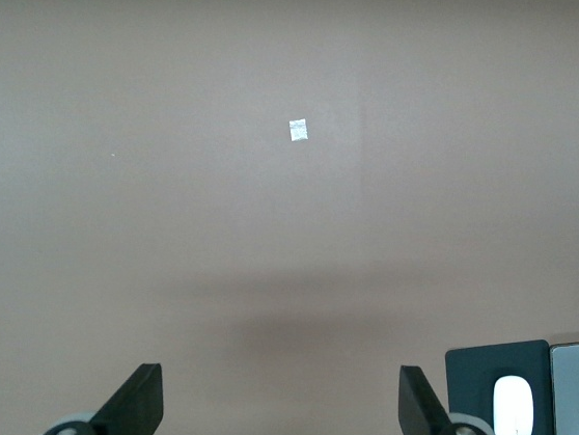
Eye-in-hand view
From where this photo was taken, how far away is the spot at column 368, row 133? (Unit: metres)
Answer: Maybe 0.590 m.
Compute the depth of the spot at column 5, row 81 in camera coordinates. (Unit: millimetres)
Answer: About 610 mm from the camera.
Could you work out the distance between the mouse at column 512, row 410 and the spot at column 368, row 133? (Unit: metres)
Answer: Estimated: 0.478 m.
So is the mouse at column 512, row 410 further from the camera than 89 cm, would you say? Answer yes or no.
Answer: No
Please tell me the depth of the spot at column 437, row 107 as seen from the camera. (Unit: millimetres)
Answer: About 582 mm from the camera.
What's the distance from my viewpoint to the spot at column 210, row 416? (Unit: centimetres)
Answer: 63.8 cm.
